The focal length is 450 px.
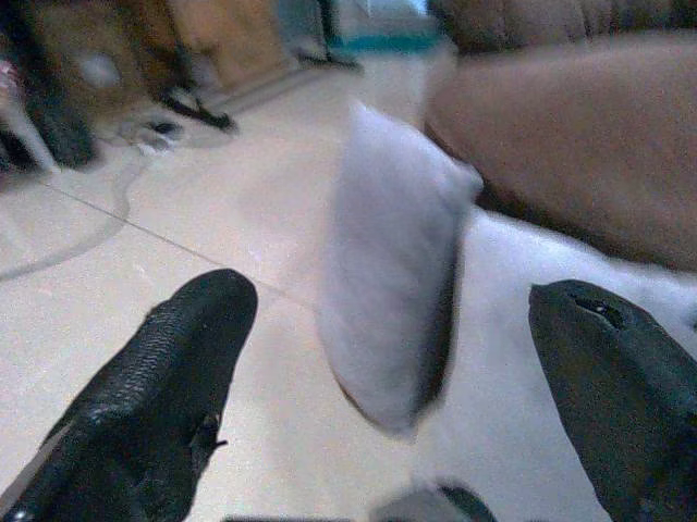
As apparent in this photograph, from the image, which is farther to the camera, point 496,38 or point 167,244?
point 167,244

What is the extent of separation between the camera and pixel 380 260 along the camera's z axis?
19.53 inches

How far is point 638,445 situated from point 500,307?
0.322 meters

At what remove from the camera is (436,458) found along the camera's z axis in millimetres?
480

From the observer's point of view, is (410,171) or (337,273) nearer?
(410,171)

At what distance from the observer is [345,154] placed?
546 mm

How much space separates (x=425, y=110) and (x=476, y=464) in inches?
17.36

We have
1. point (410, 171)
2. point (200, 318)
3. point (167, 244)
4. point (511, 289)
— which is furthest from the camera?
point (167, 244)

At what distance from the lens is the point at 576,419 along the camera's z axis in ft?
0.278

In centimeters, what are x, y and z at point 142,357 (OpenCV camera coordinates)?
(-3.2, 1.4, 6.4)

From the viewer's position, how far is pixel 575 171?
15.85 inches

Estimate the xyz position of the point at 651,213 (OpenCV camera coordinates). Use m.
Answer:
(0.238, -0.039, 0.358)

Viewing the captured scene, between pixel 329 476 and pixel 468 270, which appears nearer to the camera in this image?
pixel 468 270

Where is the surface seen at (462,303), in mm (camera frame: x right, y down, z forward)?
(102, 41, 432)

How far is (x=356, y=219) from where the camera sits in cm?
51.6

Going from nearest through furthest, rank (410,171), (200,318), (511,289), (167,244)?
(200,318)
(511,289)
(410,171)
(167,244)

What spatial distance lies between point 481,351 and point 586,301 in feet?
1.074

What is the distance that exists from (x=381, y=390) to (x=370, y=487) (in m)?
0.127

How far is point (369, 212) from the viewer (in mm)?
494

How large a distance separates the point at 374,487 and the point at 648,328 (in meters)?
0.584

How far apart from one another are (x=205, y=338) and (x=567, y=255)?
33.8 centimetres

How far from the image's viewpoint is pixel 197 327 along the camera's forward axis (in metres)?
0.072

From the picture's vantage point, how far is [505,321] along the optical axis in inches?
14.69
